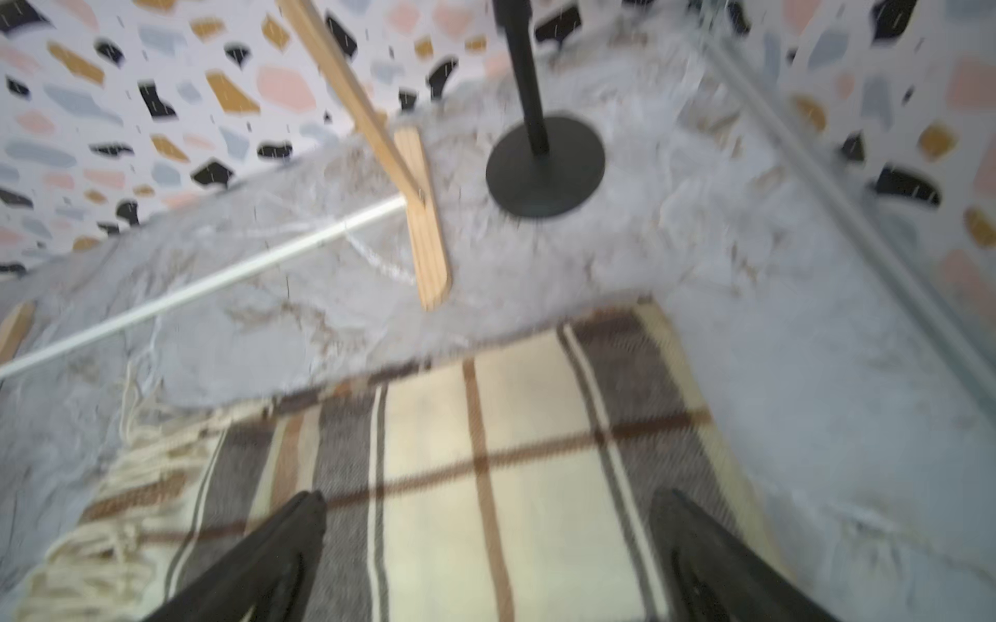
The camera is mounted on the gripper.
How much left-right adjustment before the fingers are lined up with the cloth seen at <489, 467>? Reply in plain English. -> 0.002 m left to line up with the cloth seen at <489, 467>.
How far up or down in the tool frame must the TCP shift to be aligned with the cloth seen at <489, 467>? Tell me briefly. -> Move the gripper 0.094 m down.
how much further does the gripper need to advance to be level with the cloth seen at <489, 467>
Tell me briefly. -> The cloth seen at <489, 467>: 0.092 m.
